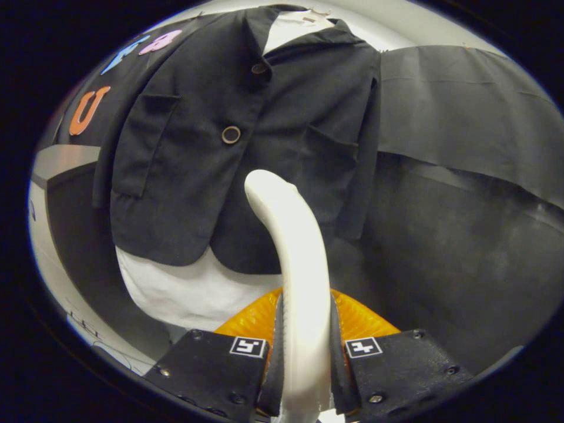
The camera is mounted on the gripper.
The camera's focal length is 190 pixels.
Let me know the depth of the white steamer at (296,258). 11.3 centimetres
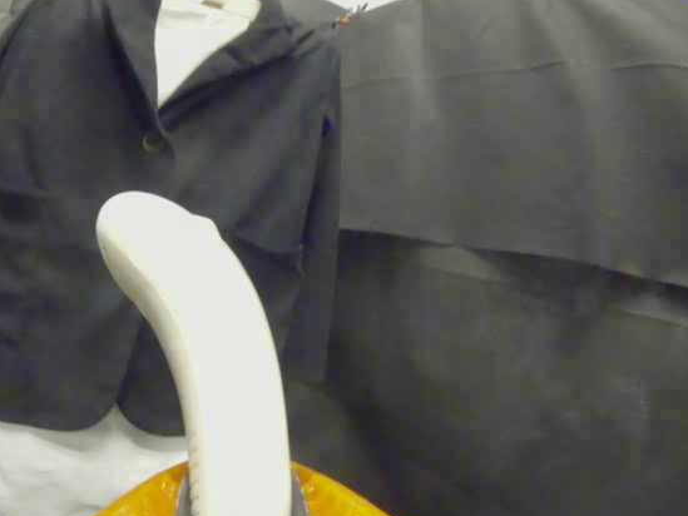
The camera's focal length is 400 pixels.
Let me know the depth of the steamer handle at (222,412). 9.7 centimetres
